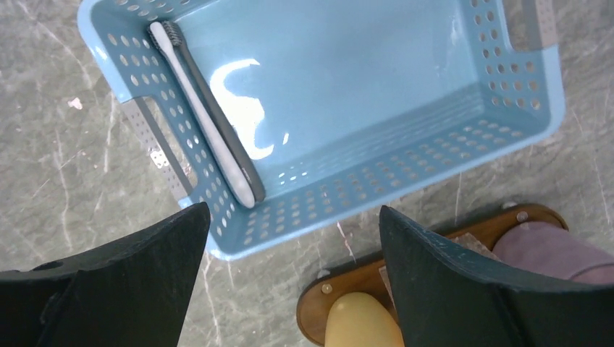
How much more must the gripper move forward for its fingers to be level with the grey toothbrush at (171, 28) in cm? Answer in a sentence. Answer: To be level with the grey toothbrush at (171, 28), the gripper must still advance 18.1cm.
From the wrist camera view, is the whitish toothbrush at (231, 170) on the gripper's left side? Return a boolean. Answer: true
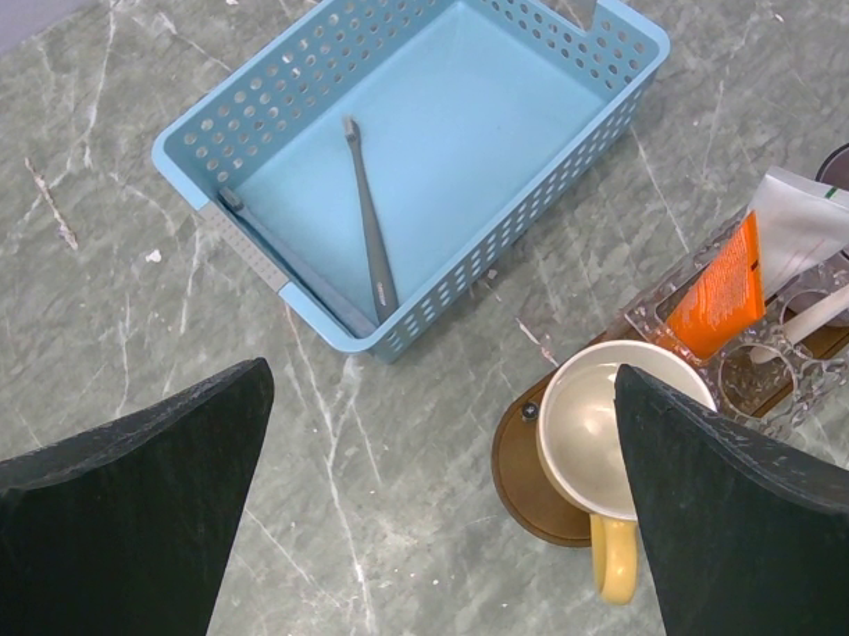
How much more must the gripper move forward for its fingers to be level with the grey toothbrush at (374, 243) in cm? Answer in a sentence. Answer: To be level with the grey toothbrush at (374, 243), the gripper must still advance 23.3cm.
From the wrist camera view, is the blue slatted plastic basket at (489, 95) on the gripper's left side? Return a boolean. Answer: false
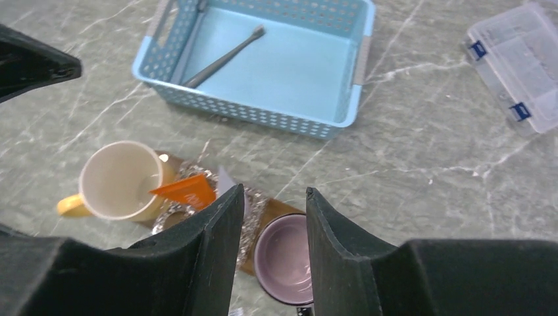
How much more must the gripper move forward for its fingers to be level with the basket at (287, 87) in cm? Answer in a sentence. Answer: To be level with the basket at (287, 87), the gripper must still advance 30.0cm.
From the wrist camera view, is the basket at (287, 87) on the gripper's left side? Return a boolean. Answer: false
